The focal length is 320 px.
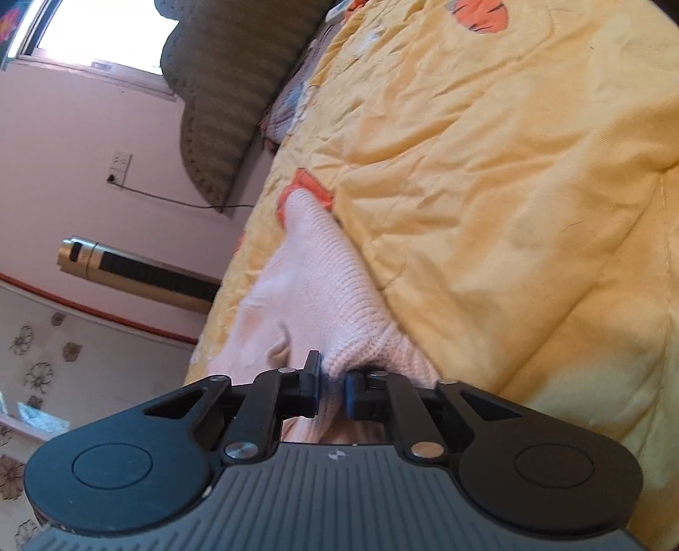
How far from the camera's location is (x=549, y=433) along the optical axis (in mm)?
54

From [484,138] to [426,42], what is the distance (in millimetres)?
146

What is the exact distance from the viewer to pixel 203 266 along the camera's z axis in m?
1.346

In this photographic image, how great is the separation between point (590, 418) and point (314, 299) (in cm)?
14.3

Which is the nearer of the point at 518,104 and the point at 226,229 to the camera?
the point at 518,104

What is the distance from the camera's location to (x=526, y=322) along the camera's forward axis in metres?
0.084

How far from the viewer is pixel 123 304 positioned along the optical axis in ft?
4.307

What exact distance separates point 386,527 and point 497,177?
118 mm

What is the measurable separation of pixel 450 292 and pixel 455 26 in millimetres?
200

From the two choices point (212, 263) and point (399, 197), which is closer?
point (399, 197)

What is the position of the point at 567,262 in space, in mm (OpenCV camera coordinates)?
(67, -7, 74)

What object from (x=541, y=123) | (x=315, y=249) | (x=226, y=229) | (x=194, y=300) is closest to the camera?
(x=541, y=123)

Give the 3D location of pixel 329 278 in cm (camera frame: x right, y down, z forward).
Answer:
(-0.3, -0.4, 17.0)

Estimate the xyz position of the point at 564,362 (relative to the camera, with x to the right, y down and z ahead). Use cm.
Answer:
(6.7, 2.2, 7.3)

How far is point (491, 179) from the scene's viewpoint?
4.28 inches

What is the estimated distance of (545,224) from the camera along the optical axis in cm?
8.1

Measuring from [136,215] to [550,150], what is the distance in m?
1.434

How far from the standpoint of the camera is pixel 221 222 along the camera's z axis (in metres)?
1.277

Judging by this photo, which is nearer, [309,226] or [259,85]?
[309,226]

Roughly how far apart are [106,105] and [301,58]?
32.74 inches

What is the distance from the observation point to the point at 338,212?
226mm

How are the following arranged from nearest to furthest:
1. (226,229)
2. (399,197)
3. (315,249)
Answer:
(399,197) → (315,249) → (226,229)

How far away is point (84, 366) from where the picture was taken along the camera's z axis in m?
0.993
